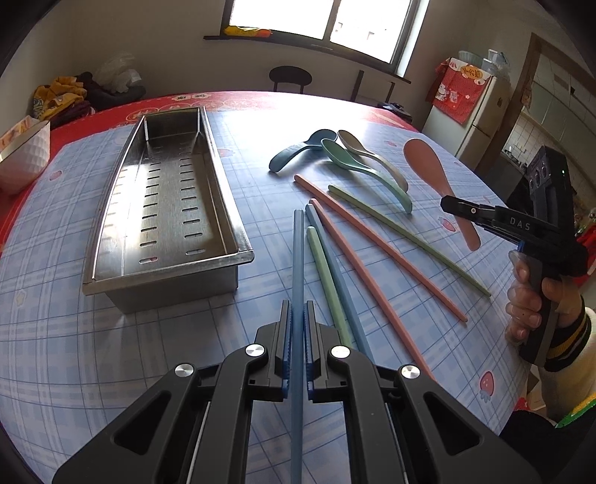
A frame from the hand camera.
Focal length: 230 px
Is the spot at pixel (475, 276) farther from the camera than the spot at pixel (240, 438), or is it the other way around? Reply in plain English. The spot at pixel (475, 276), by depth.
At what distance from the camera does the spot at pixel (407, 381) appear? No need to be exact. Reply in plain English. 2 inches or so.
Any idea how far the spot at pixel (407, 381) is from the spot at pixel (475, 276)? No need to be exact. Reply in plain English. I get 9 inches.
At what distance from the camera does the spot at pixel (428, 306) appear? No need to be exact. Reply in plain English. About 6 inches from the camera.
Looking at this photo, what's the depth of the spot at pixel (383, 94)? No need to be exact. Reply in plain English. Around 55 inches.
